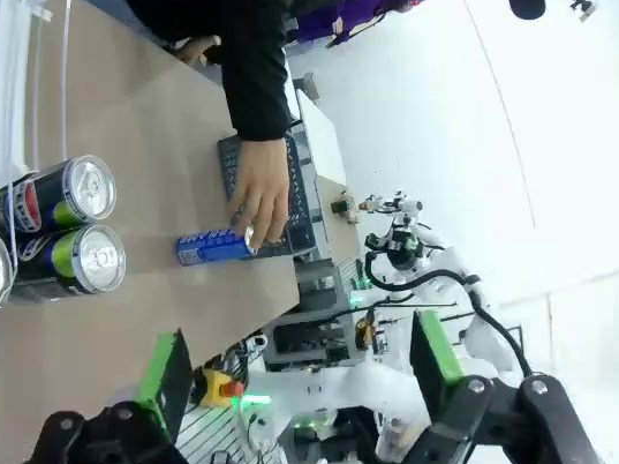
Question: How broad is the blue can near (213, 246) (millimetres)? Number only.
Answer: 51

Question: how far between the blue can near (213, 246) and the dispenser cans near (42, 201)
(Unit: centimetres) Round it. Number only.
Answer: 37

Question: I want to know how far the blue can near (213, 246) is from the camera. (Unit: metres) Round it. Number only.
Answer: 0.66

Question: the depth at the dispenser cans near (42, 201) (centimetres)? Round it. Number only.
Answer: 31

